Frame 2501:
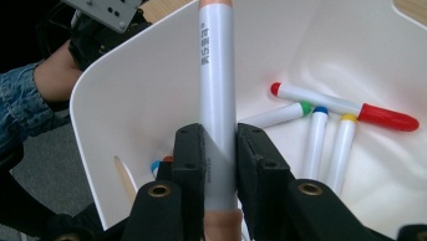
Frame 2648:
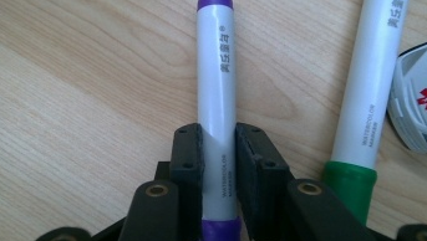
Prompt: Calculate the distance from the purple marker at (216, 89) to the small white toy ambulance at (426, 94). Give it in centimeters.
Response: Measured point to point, the purple marker at (216, 89) and the small white toy ambulance at (426, 94) are 7.2 centimetres apart.

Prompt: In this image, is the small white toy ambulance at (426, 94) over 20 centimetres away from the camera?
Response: No.

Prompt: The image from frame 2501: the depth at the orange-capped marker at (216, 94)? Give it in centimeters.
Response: The image puts the orange-capped marker at (216, 94) at a depth of 9.8 centimetres.

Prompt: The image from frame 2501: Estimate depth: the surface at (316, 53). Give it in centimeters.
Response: The surface at (316, 53) sits 29.4 centimetres from the camera.

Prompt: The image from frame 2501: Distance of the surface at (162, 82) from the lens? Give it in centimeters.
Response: From the lens, the surface at (162, 82) is about 22.6 centimetres away.

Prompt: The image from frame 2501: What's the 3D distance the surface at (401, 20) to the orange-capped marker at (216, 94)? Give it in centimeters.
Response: From the surface at (401, 20) to the orange-capped marker at (216, 94) it is 21.0 centimetres.

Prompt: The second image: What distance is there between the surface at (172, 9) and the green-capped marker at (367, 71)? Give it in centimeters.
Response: From the surface at (172, 9) to the green-capped marker at (367, 71) it is 8.2 centimetres.

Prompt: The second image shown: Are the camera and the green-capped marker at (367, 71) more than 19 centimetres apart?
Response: No.

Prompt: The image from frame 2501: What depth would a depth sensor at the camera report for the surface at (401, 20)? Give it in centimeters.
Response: From where the picture was taken, the surface at (401, 20) is about 22.8 centimetres away.

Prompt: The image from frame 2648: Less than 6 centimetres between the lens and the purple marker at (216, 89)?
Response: No.

